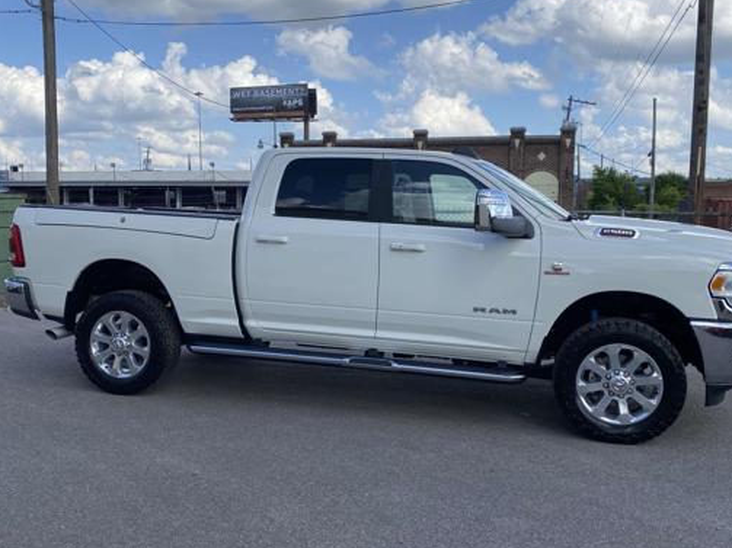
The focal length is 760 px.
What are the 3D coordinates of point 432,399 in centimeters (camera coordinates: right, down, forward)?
(56, 105, 635)

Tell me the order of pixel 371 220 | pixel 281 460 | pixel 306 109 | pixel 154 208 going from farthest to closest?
pixel 306 109 > pixel 154 208 > pixel 371 220 > pixel 281 460

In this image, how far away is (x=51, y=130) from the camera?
658 inches

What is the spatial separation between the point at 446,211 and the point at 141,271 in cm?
265

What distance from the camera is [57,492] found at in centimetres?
427

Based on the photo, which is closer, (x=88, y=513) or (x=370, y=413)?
(x=88, y=513)

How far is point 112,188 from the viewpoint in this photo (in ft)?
194

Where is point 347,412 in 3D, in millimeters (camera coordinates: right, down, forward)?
(-149, 1089, 5937)

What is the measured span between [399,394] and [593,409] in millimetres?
1777

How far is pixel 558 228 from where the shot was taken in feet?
17.6

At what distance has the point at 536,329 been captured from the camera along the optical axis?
17.7ft

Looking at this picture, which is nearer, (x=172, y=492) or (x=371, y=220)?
(x=172, y=492)

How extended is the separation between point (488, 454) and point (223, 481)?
1748mm

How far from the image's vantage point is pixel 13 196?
13.8 meters

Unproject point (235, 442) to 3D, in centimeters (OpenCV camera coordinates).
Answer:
(-90, 116, 518)

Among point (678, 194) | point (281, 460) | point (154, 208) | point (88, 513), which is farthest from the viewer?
point (678, 194)

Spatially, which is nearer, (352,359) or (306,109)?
(352,359)

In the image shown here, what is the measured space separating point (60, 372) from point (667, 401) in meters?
5.40

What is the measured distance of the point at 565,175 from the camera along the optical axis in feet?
136

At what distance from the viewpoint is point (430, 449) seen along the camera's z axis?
199 inches

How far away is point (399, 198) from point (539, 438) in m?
2.03

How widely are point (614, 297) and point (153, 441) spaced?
338 centimetres

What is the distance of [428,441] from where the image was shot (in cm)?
525
